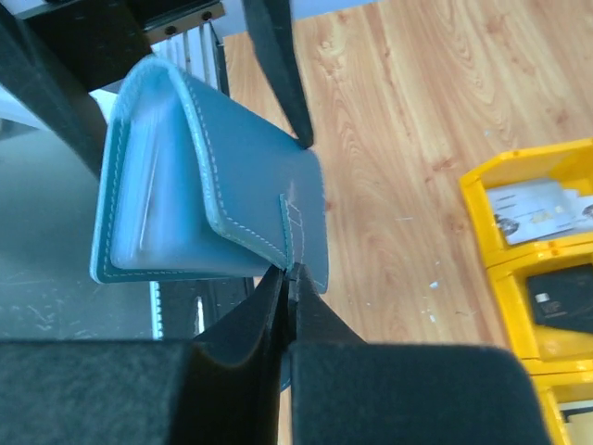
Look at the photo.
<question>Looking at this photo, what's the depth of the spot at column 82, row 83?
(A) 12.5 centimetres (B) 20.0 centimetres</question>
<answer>B</answer>
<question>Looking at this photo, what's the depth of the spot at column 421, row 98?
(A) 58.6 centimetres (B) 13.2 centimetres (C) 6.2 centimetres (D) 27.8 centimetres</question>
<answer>A</answer>
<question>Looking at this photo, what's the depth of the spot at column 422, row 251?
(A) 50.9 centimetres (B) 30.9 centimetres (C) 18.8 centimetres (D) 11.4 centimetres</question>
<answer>A</answer>
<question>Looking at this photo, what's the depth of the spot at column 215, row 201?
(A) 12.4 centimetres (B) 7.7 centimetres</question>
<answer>A</answer>
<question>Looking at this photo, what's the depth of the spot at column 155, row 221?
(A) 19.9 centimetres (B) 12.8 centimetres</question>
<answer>B</answer>
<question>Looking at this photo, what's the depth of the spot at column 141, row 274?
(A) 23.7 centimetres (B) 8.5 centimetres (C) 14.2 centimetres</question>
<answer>C</answer>
